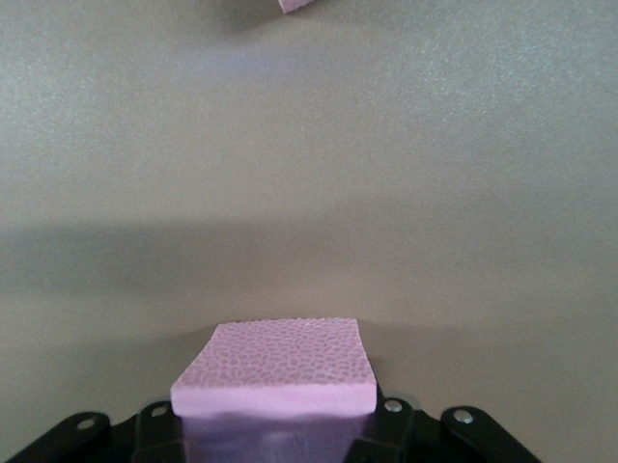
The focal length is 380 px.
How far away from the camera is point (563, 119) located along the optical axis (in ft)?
0.474

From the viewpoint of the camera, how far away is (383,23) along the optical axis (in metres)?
0.140

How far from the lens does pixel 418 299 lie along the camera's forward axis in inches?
6.25

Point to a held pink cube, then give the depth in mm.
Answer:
(275, 367), 117 mm

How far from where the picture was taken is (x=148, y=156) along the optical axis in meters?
0.150

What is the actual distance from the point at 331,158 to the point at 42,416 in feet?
0.588

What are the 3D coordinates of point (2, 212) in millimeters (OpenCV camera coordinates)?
(-130, -9, 156)

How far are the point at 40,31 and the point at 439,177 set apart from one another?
0.543ft

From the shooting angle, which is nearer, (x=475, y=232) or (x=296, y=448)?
(x=296, y=448)

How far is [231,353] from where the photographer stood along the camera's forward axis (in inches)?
5.07

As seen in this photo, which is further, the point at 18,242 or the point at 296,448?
the point at 18,242

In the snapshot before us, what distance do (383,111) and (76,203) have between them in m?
0.131

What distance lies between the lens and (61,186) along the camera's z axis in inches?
6.05

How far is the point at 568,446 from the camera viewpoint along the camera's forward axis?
0.170m

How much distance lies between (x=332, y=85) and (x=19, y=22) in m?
0.122

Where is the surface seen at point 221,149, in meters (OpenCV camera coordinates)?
(-0.036, -0.033, 0.149)

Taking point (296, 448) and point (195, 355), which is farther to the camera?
point (195, 355)

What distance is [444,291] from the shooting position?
15.8cm
